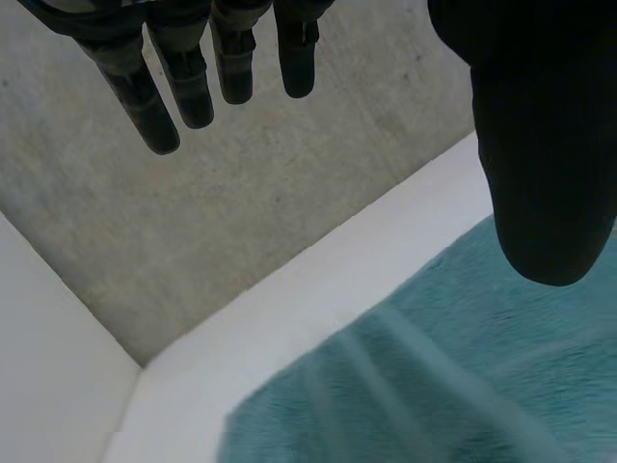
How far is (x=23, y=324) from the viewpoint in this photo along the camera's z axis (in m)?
0.46

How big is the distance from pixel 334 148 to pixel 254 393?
17.06 inches

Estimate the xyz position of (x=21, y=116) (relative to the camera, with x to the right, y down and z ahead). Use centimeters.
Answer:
(-43.0, -17.7, 56.1)

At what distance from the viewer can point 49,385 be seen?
17.18 inches

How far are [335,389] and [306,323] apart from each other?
129mm

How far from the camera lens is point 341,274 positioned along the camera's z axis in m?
0.50

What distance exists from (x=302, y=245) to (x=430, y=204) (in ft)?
0.79

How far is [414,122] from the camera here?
2.235ft

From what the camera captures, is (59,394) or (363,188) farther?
(363,188)

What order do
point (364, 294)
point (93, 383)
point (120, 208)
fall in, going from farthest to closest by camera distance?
point (120, 208) → point (93, 383) → point (364, 294)

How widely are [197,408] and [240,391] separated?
0.196 feet

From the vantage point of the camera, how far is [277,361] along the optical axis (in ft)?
1.30

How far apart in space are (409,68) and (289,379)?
1.845 feet

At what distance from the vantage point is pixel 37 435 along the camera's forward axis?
38.2cm

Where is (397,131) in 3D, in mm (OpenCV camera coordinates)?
(158, -185, 678)

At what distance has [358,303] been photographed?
0.41 meters

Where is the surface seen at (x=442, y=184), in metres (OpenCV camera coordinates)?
(0.200, -0.075, 0.566)

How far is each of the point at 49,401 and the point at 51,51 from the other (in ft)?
1.59

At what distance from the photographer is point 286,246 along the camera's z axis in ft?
2.20

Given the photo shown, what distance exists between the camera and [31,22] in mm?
542

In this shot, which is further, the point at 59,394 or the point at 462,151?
the point at 462,151

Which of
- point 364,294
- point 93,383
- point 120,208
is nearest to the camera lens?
point 364,294

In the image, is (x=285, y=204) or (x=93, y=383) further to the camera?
(x=285, y=204)
